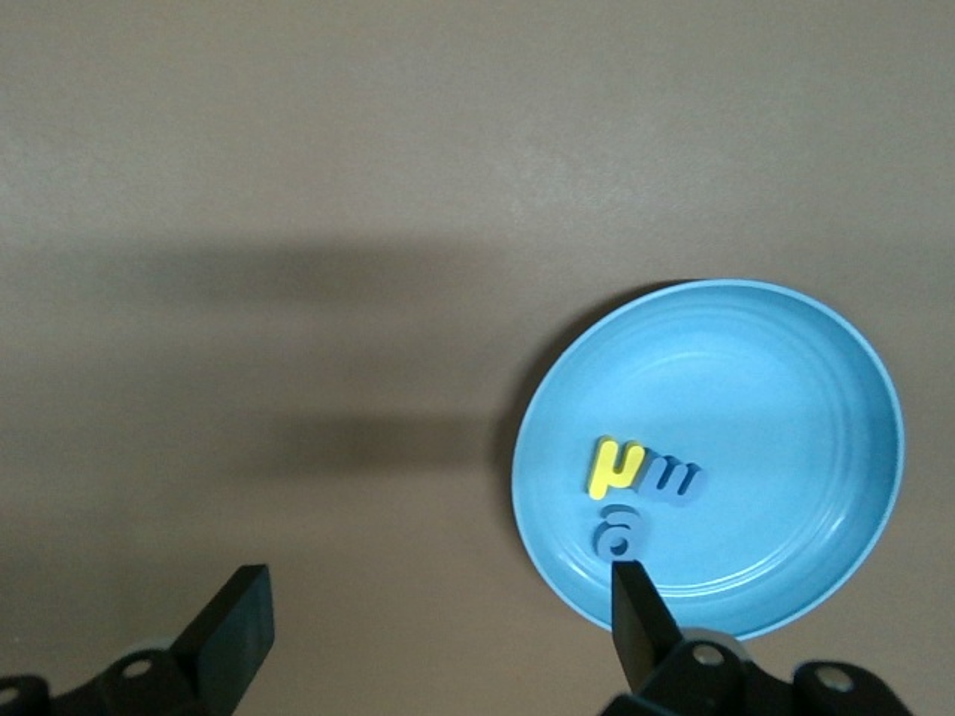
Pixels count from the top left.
1. Tell me if the tool tip is pointed at the yellow letter near x=612, y=467 with no more than 1.8 in of miss. Return a boolean.
false
2. Could you tell me how far to the left or right the blue plate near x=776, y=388 is from the fingers?
right: 6.5 in
3. With a tolerance of 2 in, is the gripper pointed at the blue round letter near x=620, y=531? Return a boolean.
false
4. How far is the blue plate displaced vertically from the end effector's aim, in the end effector frame?
up: 1.2 in
